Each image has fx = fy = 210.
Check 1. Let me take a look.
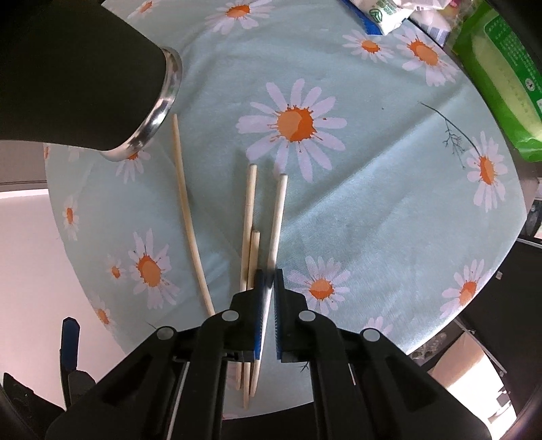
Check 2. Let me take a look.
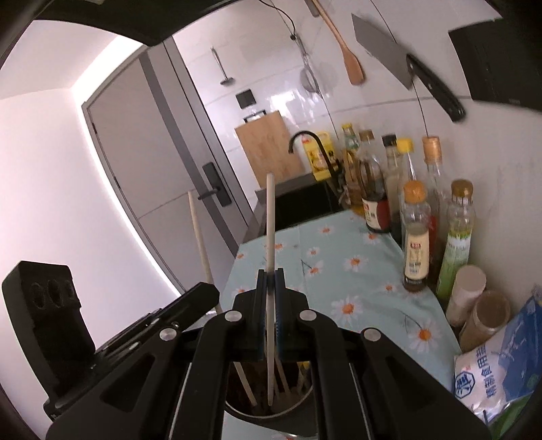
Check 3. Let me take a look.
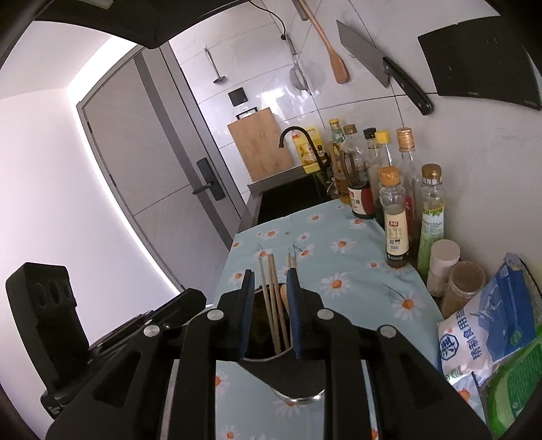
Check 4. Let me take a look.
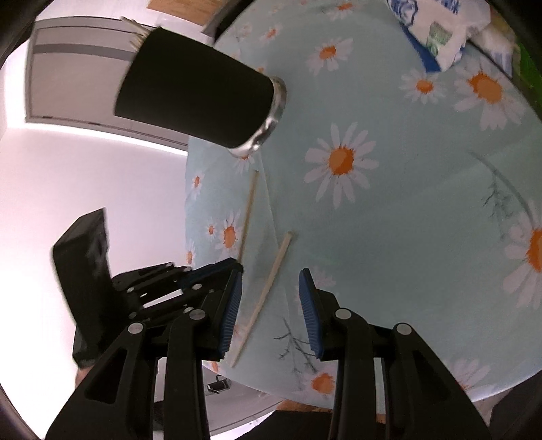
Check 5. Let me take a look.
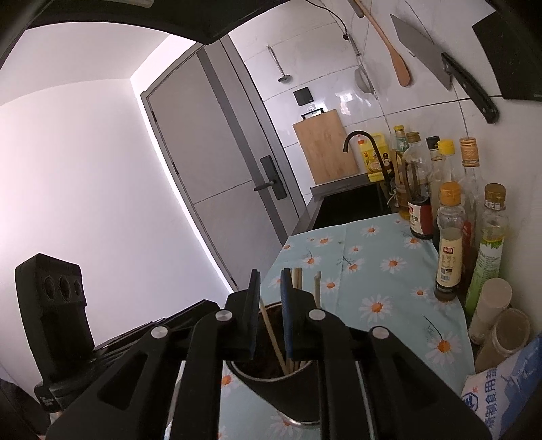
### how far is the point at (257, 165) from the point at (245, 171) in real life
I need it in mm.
95

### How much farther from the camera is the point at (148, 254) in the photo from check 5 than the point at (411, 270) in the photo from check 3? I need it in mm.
965

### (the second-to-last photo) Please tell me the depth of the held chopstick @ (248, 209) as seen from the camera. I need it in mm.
224

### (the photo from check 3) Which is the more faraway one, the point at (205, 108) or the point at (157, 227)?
point at (157, 227)

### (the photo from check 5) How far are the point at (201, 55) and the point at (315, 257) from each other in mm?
1441

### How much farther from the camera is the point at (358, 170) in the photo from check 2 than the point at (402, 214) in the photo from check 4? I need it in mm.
340

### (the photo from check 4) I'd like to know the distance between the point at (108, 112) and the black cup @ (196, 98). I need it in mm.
1552

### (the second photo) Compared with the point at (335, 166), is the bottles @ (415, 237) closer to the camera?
yes

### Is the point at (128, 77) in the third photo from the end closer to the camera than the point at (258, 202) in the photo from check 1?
no

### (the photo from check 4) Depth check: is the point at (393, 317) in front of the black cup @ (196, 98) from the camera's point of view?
yes

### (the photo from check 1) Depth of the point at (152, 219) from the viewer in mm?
143

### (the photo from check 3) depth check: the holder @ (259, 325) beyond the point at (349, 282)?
no

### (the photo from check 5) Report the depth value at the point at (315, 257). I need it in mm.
577

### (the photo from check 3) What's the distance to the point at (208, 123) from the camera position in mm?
1052

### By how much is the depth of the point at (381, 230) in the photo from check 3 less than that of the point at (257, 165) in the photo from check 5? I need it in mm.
786

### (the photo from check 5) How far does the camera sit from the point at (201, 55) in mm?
1001

